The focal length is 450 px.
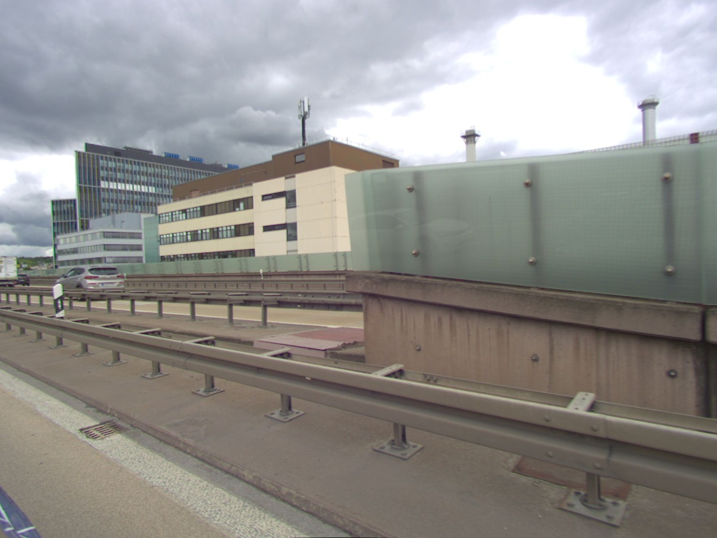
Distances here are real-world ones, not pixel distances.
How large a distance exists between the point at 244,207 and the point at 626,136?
242 ft

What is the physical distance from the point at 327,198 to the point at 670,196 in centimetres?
5060

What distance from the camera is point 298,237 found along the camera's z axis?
183 feet

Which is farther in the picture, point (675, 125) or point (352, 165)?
point (352, 165)

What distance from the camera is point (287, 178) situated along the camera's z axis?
56.8m

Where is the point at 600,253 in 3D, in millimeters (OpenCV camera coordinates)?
(1796, -112, 3384)

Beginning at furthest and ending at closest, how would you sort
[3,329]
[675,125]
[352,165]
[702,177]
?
[3,329] → [352,165] → [675,125] → [702,177]

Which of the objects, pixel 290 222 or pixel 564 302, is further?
pixel 290 222

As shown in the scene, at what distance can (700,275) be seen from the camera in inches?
120

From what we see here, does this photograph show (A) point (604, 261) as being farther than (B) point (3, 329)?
No

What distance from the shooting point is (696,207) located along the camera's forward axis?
298 cm

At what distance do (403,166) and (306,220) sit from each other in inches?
2018

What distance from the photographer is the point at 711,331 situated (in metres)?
2.91

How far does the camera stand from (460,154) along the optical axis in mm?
3924

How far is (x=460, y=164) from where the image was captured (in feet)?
13.0

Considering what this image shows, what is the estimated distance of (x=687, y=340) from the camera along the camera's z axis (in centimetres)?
299

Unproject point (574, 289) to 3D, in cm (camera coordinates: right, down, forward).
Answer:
(155, 14, 327)

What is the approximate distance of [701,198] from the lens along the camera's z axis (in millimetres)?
2909

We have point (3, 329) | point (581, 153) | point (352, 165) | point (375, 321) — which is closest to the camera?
point (581, 153)

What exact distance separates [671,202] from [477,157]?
144cm

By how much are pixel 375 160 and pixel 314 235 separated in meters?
50.1

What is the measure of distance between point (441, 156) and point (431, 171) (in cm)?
16

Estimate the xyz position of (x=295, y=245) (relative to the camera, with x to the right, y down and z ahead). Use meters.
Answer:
(-7.98, -2.90, 56.30)
